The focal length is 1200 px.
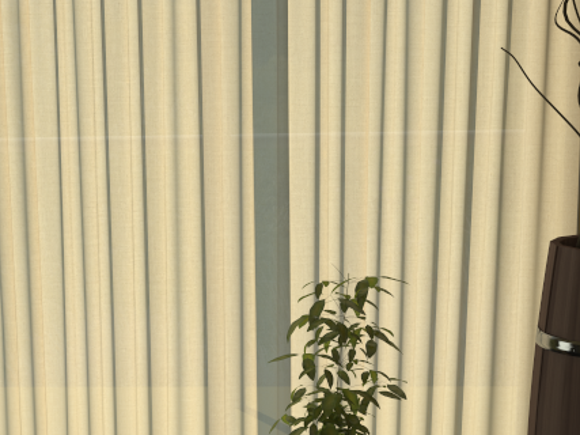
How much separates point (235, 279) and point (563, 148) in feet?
2.66

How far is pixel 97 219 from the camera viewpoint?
283cm

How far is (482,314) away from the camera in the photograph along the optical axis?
9.45 ft

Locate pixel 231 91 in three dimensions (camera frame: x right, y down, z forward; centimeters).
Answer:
(-14, -29, 280)

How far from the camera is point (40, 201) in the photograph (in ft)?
9.30

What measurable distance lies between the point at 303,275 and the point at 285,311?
0.32 ft

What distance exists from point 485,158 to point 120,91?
0.85 m

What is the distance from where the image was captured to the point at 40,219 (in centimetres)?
284

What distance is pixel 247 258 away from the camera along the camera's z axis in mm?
2835

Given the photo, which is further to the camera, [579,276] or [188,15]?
[188,15]

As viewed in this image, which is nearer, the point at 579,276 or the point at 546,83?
the point at 579,276

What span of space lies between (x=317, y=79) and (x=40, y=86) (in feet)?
2.11

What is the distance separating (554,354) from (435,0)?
96 cm

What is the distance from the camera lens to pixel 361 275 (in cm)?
284

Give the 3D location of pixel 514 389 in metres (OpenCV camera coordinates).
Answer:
(0.53, 0.41, 2.91)

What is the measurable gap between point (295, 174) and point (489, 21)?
1.81 ft

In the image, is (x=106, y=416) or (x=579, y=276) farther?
(x=106, y=416)

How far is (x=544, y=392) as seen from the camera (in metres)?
2.19

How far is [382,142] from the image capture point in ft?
9.20

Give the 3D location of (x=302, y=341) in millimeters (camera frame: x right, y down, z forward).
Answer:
(29, 299, 2892)

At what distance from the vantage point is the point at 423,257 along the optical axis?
286 centimetres
